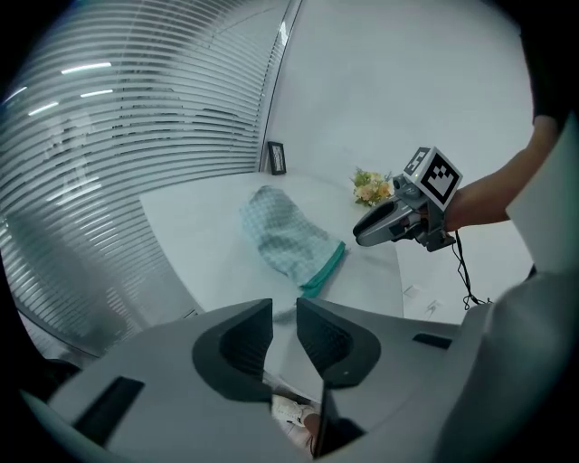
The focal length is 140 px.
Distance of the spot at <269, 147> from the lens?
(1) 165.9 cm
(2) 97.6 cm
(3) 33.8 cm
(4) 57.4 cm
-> (4) 57.4 cm
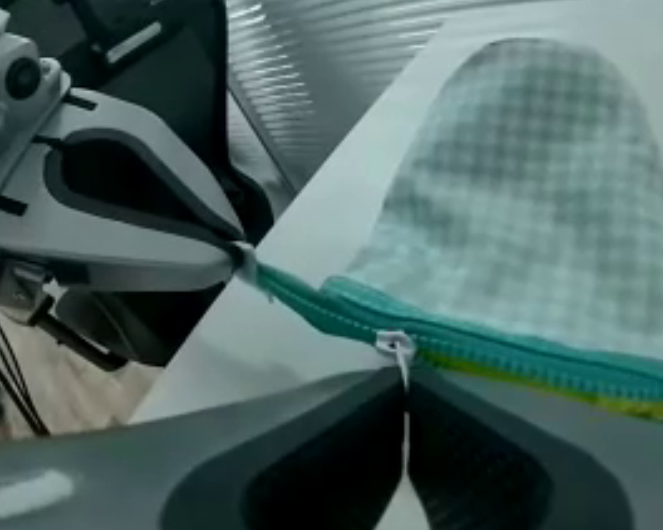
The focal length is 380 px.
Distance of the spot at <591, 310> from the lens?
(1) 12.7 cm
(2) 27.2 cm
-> (1) 12.7 cm
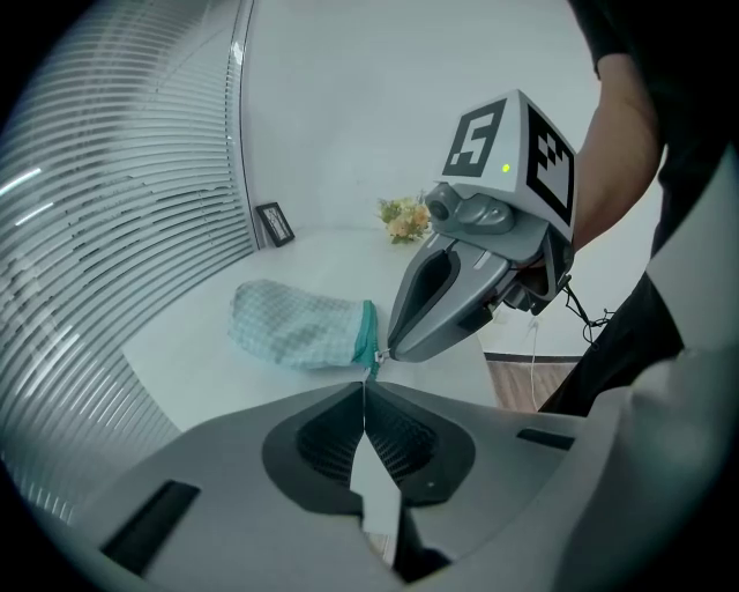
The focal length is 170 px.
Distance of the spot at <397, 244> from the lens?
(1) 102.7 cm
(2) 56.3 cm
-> (2) 56.3 cm
